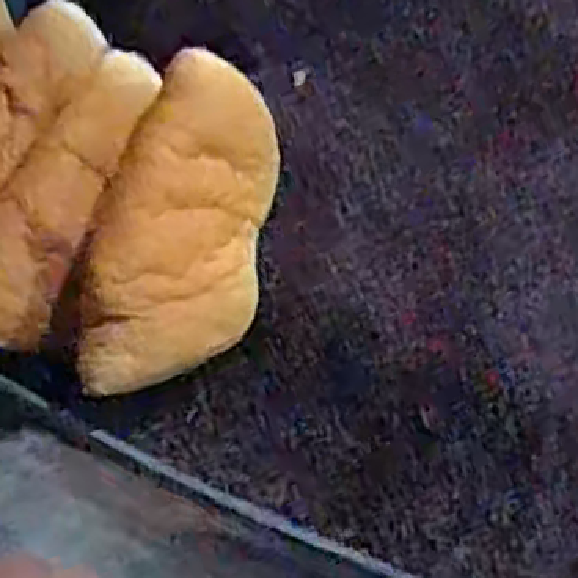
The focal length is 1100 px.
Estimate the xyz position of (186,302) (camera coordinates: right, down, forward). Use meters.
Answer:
(-0.045, 0.006, 0.481)

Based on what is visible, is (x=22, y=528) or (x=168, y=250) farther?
(x=22, y=528)

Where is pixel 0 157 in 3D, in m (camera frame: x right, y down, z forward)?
(-0.132, -0.060, 0.508)

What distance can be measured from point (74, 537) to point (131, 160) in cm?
18.1

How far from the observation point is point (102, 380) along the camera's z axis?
18.36 inches

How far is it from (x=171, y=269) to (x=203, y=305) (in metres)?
0.022

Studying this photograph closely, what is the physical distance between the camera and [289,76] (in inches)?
23.14

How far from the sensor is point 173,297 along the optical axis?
1.566 ft

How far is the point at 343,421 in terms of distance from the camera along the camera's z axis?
0.513m

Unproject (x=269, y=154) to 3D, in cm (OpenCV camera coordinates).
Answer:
(-0.9, -6.3, 51.4)

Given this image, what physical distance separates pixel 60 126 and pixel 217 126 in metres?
0.074

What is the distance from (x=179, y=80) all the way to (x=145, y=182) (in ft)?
0.153

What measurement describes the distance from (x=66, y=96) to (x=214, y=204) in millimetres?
89

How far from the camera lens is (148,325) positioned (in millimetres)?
467

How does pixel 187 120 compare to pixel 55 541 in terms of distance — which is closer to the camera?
pixel 187 120

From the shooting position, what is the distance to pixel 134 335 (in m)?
0.463

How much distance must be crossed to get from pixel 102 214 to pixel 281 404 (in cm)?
12.2

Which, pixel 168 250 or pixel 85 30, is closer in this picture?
pixel 168 250

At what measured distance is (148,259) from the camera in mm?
470

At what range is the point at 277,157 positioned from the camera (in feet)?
1.706

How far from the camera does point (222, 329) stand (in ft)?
1.606
